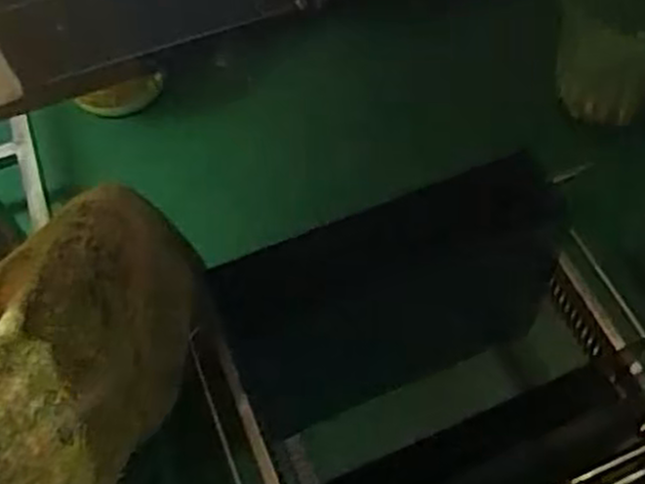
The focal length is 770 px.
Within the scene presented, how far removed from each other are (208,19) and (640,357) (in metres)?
0.581

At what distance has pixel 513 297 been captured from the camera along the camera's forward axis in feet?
3.273

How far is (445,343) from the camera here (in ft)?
3.405

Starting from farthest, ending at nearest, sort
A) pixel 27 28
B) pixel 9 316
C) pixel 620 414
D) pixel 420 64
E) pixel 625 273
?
pixel 420 64, pixel 625 273, pixel 620 414, pixel 27 28, pixel 9 316

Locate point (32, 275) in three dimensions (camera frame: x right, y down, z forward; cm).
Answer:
(-22.5, 2.6, 60.7)

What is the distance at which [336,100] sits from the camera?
1363 millimetres

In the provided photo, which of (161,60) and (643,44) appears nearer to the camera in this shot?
(643,44)

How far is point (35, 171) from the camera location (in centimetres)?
125.8

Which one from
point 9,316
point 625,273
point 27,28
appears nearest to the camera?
point 9,316

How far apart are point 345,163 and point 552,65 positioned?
39.3 centimetres

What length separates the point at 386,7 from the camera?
50.77 inches

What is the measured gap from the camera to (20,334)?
547 mm

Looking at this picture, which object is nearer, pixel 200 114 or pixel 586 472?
pixel 586 472

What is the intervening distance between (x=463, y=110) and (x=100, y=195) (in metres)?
0.751

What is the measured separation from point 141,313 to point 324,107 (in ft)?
2.357

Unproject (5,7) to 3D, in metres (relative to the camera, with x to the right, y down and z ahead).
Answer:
(-0.244, -0.181, 0.603)

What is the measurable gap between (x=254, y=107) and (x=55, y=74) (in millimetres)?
743

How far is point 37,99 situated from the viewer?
26.43 inches

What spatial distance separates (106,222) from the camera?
715 mm

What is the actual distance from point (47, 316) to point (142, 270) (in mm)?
187

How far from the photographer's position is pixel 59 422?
53.2 cm

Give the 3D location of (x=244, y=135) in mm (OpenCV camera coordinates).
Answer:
(-141, -193, 1400)
